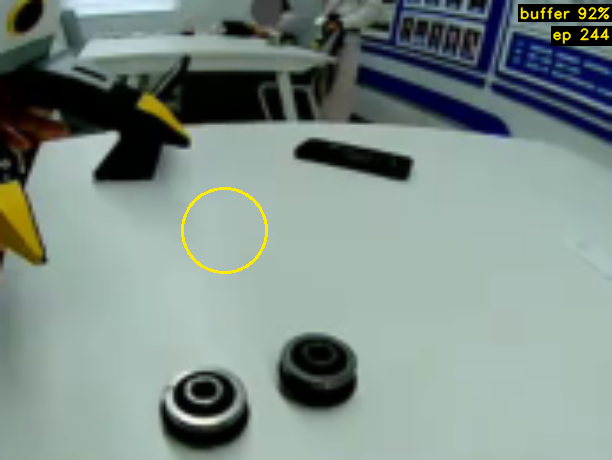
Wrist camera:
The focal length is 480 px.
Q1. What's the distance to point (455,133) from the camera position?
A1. 948 millimetres

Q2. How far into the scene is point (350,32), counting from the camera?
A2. 2317 millimetres

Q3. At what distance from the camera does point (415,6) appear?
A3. 3295 millimetres

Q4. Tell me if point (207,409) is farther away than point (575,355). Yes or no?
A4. no

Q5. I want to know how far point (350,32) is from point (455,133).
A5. 1601 millimetres

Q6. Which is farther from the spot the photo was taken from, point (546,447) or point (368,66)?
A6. point (368,66)

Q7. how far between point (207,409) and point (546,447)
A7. 190 millimetres

